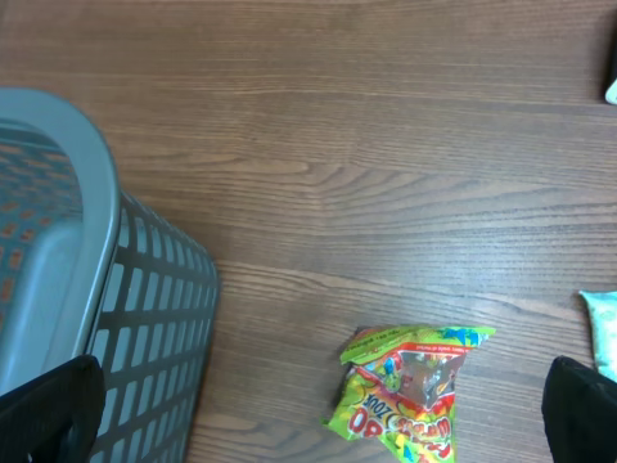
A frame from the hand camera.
Query: Please determine how far apart pixel (577,398) and pixel (522,120) are. Use centimeters. Round it.
Result: 44
Query: dist pixel (262,54) to pixel (14,351), in centimeters? Round it.
Result: 46
Query: Pixel (89,112) to pixel (160,212), how far, in centimeters? Round it.
Result: 18
Query: closer one? pixel (160,212) / pixel (577,398)
Result: pixel (577,398)
Query: farther from camera: pixel (512,254) or pixel (262,54)?
Result: pixel (262,54)
